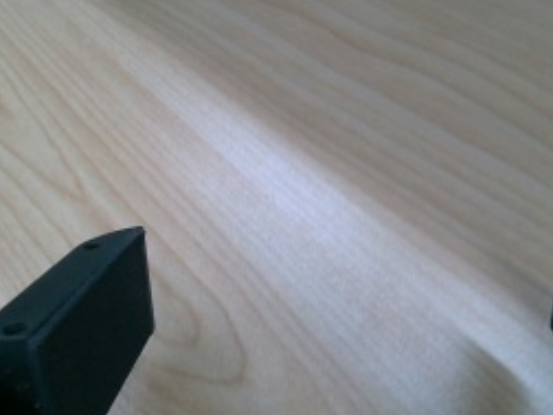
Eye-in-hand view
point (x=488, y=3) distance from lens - 22.4 cm
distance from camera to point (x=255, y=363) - 12.0 cm
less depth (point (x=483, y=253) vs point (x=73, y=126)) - Point (x=483, y=253)
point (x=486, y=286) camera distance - 13.2 cm
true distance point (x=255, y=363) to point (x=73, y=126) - 10.5 cm
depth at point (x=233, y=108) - 17.5 cm
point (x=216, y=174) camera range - 15.6 cm
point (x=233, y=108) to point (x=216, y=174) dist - 3.2 cm
